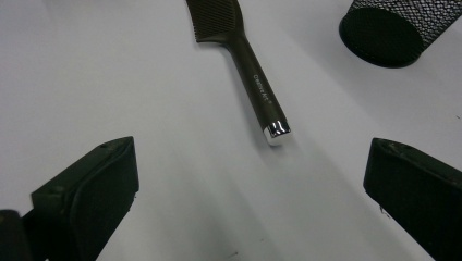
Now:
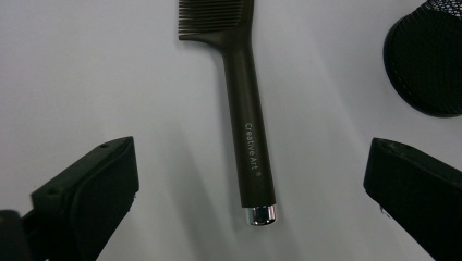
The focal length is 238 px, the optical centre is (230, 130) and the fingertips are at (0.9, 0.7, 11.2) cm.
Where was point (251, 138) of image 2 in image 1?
[259, 83]
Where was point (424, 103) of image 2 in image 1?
[385, 60]
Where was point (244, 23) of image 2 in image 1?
[239, 26]
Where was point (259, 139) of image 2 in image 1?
[265, 83]
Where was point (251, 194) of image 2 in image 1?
[266, 116]
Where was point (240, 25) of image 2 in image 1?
[236, 27]
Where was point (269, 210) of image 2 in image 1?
[282, 125]
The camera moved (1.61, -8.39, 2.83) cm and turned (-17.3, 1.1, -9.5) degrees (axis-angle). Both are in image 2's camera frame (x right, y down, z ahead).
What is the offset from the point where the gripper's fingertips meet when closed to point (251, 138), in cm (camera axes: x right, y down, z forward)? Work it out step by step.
Same point in image 1: (259, 83)
Lens distortion: small
Without the rotation = (259, 83) rotated by (17.3, -1.1, 9.5) degrees = (272, 8)
Disparity in y = 8 − 138 = -130 px
Pixels from centre = 8 − 130 = -122 px
Depth = (focal length × move down − pixels from centre × move ahead) / disparity = (238 × (-8.39) − (-122) × 2.83) / (-130) = (-1996.82 − (-345.26)) / (-130) = -1651.56 / (-130) = 12.7 cm
Right of the camera = (x − centre x) × depth / focal length = (251 − 230) × 12.7 / 238 = 1.1 cm
Down from the camera = (y − centre y) × depth / focal length = (138 − 130) × 12.7 / 238 = 0.4 cm
Offset = (right, down, depth) − fingertips = (1.1, 0.4, 12.7) − (0.9, 0.7, 11.2) = (0.2, -0.3, 1.5) cm
If I closed now, would that point be between the fingertips? no
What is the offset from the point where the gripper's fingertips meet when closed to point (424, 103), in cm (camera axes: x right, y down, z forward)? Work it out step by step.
Same point in image 1: (385, 60)
Lens distortion: small
Without the rotation = (385, 60) rotated by (17.3, -1.1, 9.5) degrees = (415, 5)
Disparity in y = 5 − 103 = -98 px
Pixels from centre = 5 − 130 = -125 px
Depth = (focal length × move down − pixels from centre × move ahead) / disparity = (238 × (-8.39) − (-125) × 2.83) / (-98) = (-1996.82 − (-353.75)) / (-98) = -1643.07 / (-98) = 16.8 cm
Right of the camera ≈ 13.9 cm
Down from the camera ≈ -1.9 cm
Offset = (right, down, depth) − fingertips = (13.9, -1.9, 16.8) − (0.9, 0.7, 11.2) = (13.0, -2.6, 5.6) cm
If I closed now, would that point be between the fingertips? no
